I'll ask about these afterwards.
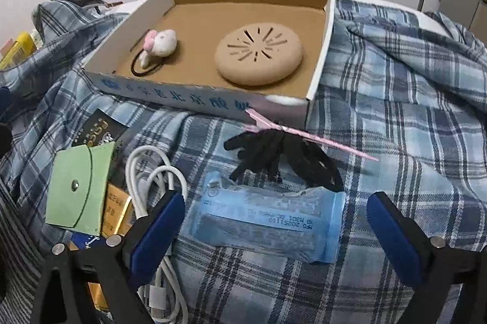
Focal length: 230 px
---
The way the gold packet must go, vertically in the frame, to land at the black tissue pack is up.
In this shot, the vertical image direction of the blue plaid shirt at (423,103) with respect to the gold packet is up.
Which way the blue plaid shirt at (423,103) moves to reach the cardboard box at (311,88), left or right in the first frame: left.
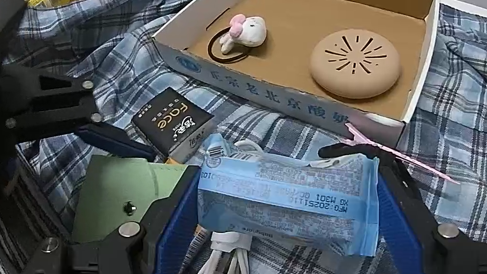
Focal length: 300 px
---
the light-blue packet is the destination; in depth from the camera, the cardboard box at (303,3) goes closer
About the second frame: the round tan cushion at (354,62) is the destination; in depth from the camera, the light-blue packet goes farther
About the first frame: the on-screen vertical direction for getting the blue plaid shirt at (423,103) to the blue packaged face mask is down
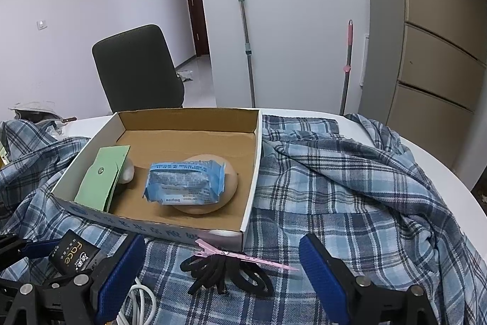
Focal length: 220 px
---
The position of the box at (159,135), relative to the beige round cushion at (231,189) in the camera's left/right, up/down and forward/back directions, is 11 cm to the left, 8 cm up and 11 cm forward.
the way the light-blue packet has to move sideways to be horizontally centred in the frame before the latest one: left.
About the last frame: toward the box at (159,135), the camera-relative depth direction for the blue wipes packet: farther
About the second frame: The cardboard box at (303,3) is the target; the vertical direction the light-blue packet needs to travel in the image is up.
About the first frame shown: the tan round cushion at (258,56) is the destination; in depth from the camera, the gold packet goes farther
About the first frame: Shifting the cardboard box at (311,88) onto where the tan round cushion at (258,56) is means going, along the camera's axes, 4 cm to the left, 4 cm up and 5 cm forward.
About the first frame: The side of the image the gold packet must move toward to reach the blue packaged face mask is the right.
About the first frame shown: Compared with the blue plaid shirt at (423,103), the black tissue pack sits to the left in the photo.
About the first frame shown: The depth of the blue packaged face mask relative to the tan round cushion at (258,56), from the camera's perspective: closer.
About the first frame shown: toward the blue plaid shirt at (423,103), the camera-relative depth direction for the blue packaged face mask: farther
